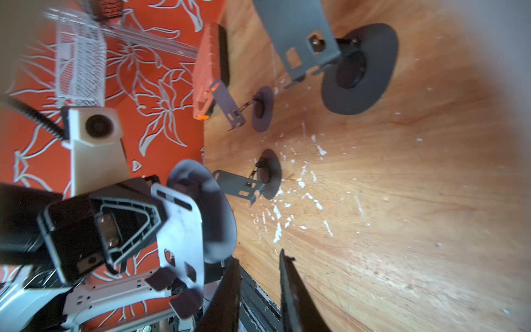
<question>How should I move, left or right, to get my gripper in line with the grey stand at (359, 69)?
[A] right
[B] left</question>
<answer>[A]</answer>
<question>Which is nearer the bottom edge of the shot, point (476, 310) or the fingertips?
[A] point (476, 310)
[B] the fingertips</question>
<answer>[A]</answer>
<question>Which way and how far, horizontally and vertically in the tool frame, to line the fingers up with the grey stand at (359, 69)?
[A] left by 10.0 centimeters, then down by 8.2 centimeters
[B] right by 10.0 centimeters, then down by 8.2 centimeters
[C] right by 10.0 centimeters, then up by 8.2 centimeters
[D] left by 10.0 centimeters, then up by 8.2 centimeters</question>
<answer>[C]</answer>
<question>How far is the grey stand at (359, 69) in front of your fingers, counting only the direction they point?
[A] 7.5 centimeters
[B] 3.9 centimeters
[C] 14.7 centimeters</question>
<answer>[C]</answer>
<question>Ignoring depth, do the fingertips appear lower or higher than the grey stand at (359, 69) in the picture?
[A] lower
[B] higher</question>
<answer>[A]</answer>
